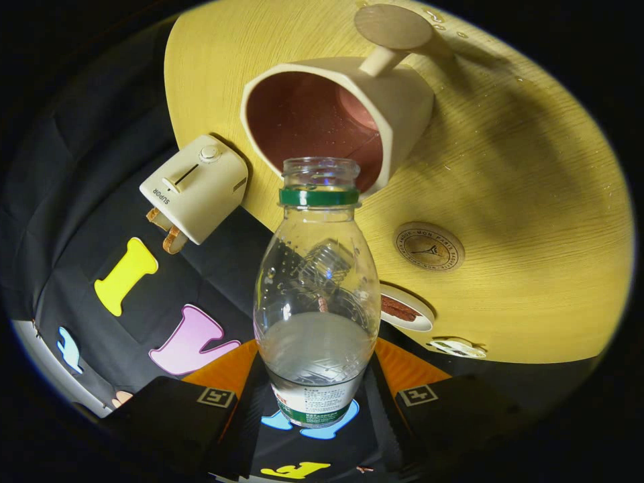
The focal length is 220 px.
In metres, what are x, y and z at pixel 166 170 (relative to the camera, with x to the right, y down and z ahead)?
(-0.240, -0.129, 0.261)

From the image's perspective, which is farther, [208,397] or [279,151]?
[279,151]

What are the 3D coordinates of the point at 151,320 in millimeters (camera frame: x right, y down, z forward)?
(-548, 283, 504)

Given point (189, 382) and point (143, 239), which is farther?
point (143, 239)

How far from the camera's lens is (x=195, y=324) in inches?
21.14

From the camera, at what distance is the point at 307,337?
8.2 centimetres

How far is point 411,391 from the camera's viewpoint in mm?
65

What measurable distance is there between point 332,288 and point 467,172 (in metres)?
0.167

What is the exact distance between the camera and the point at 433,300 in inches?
15.66

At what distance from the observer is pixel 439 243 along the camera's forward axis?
0.254 m

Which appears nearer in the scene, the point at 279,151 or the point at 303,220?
the point at 303,220

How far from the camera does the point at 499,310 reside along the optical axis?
277mm

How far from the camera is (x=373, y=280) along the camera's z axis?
94mm

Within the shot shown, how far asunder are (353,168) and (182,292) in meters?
0.670

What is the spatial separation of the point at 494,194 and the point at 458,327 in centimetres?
44.5

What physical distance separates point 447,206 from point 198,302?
65.9cm

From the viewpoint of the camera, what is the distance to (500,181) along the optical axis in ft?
0.437
